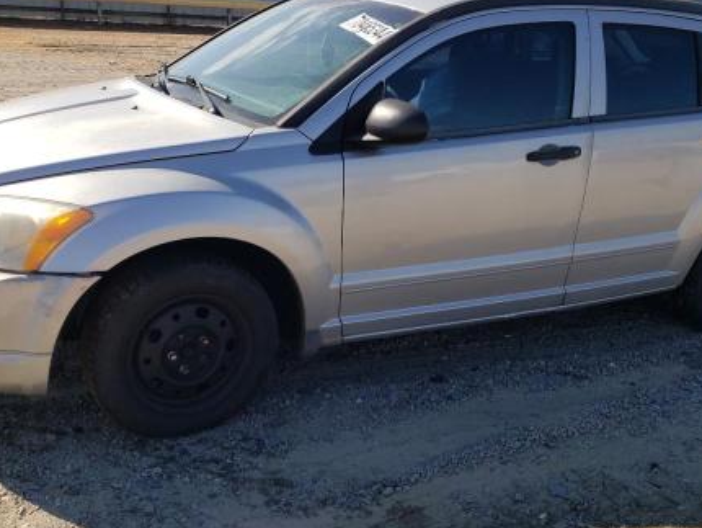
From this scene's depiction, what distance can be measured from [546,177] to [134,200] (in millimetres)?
1972

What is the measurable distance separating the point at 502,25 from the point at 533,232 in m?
0.99

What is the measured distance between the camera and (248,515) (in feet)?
10.9

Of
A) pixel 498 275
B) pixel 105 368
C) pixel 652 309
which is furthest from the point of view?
pixel 652 309

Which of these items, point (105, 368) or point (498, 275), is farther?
point (498, 275)

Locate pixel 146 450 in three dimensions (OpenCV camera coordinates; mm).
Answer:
(-838, 761, 3658)

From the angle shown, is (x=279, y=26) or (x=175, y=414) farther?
(x=279, y=26)

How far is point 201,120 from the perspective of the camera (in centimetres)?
386

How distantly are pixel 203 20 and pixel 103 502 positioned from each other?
24.4 m

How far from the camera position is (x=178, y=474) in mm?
3519

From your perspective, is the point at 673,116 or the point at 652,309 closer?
the point at 673,116

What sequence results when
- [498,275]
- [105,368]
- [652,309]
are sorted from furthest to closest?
1. [652,309]
2. [498,275]
3. [105,368]

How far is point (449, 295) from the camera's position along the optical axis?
4194mm

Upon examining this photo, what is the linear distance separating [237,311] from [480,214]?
4.02 feet

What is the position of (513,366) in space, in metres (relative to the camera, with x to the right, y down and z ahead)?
(0.84, 0.53, 4.68)

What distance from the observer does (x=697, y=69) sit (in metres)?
4.88

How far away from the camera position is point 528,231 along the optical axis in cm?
429

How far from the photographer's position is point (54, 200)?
3.28m

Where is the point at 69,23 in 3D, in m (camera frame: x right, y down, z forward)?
(-7.57, -6.45, 23.76)

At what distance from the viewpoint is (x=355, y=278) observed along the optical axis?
12.9 ft

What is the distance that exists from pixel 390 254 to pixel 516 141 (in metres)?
0.82

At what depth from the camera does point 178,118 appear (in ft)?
12.7

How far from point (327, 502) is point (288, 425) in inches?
22.9
